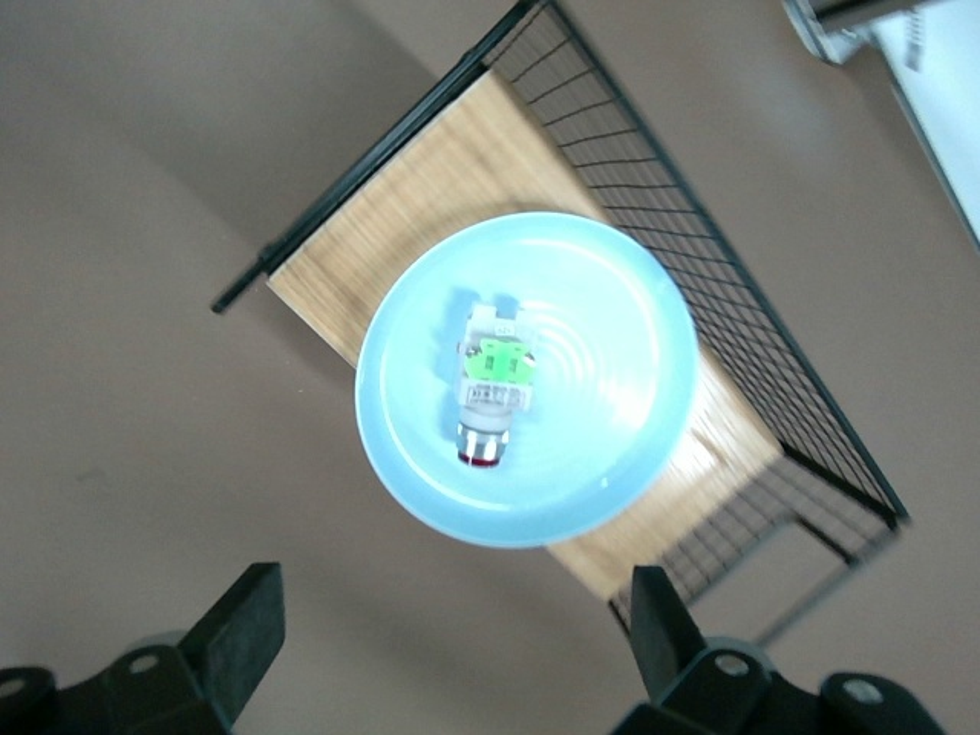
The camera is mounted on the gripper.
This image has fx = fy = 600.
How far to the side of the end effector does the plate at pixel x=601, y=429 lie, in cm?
6.9 right
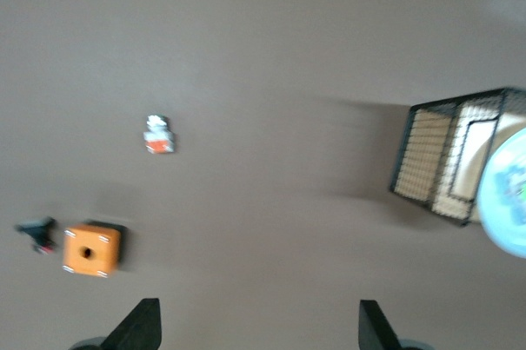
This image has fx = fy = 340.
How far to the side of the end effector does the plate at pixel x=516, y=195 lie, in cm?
31.9 right
